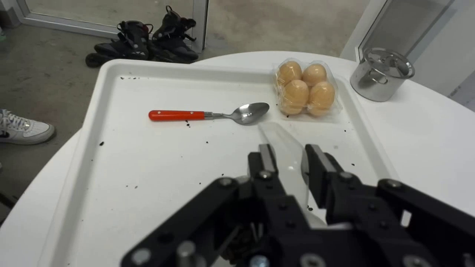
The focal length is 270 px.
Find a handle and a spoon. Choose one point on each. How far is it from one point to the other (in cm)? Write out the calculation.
Handle: at (157, 115), depth ≈ 41.1 cm
Spoon: at (248, 113), depth ≈ 44.1 cm
Difference across the image ≈ 13.8 cm
Depth difference = 44.1 − 41.1 = 3.0 cm
Straight-line distance = √(difference across the image² + depth difference²) = √(13.8² + 3.0²) = 14.1 cm
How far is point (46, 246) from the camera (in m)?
0.28
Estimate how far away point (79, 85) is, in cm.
133.2
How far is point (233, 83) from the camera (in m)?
0.49
